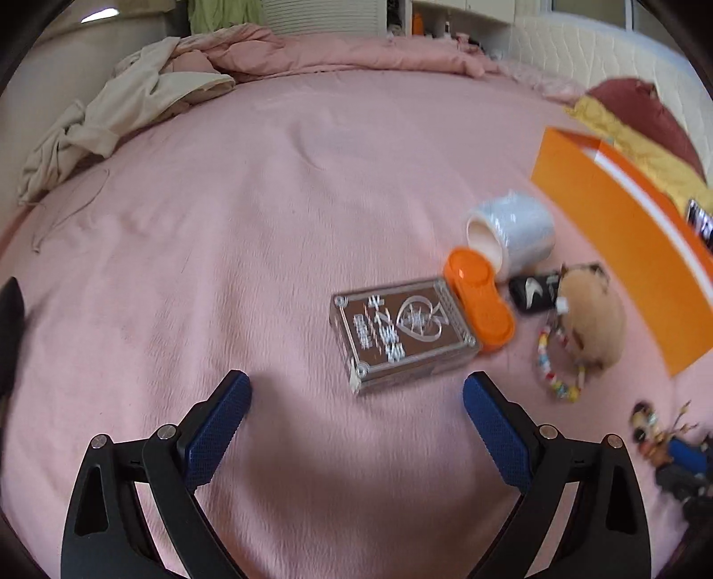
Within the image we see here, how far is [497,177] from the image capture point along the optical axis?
21.6cm

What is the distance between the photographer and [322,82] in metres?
0.510

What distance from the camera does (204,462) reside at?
64mm

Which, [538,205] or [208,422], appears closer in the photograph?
[208,422]

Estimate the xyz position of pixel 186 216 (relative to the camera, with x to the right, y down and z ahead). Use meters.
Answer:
(-0.137, -0.067, 0.186)

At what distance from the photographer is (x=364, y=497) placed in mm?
85

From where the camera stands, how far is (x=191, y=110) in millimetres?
483

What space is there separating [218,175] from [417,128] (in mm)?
236

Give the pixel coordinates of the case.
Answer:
[481, 307]

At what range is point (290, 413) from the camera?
10.5cm

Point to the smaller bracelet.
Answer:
(556, 369)

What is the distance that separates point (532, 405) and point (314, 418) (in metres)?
0.101

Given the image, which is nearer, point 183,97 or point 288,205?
point 288,205

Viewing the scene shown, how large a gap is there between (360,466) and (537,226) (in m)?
0.143

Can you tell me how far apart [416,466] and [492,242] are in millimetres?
116

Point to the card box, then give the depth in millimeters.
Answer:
(401, 334), 105 millimeters

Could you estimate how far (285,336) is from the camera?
12.5 centimetres

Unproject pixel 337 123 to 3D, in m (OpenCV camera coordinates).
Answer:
(-0.022, -0.226, 0.299)

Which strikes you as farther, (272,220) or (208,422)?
(272,220)

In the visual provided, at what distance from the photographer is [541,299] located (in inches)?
4.91
